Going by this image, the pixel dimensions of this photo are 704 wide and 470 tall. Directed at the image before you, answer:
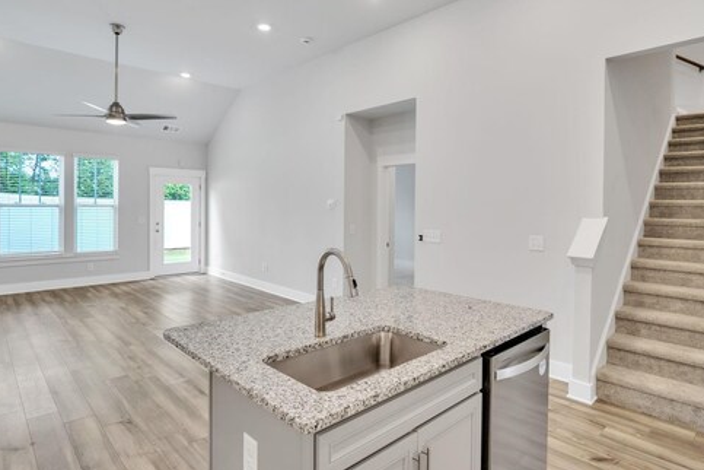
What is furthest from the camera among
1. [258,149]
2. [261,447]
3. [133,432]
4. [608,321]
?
[258,149]

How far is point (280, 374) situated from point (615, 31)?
11.1 feet

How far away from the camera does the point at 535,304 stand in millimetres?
3604

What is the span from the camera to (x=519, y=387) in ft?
6.29

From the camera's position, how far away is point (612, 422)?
9.45 feet

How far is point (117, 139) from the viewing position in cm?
780

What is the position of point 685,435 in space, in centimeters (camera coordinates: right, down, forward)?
(214, 127, 271)

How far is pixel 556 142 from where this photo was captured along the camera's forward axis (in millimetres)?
3388

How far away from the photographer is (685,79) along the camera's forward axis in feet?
19.3

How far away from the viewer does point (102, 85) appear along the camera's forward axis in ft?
21.5

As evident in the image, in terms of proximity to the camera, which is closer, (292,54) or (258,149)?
(292,54)

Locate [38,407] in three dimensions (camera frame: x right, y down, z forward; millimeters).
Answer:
(-2256, 1234, 3201)

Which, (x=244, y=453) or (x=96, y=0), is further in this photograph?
(x=96, y=0)

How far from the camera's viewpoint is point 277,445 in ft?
4.29

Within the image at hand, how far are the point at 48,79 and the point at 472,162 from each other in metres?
6.21

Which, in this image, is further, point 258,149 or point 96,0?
point 258,149

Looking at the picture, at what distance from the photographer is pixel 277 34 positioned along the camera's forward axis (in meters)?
4.96

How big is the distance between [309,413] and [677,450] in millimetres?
2630

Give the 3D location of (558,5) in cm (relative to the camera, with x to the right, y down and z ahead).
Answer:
(172, -191, 331)

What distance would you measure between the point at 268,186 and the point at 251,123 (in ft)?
4.16

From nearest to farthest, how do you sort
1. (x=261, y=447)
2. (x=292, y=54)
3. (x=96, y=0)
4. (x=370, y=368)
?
(x=261, y=447) → (x=370, y=368) → (x=96, y=0) → (x=292, y=54)

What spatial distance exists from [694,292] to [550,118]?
179cm

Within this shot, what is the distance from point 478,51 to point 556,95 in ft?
3.02
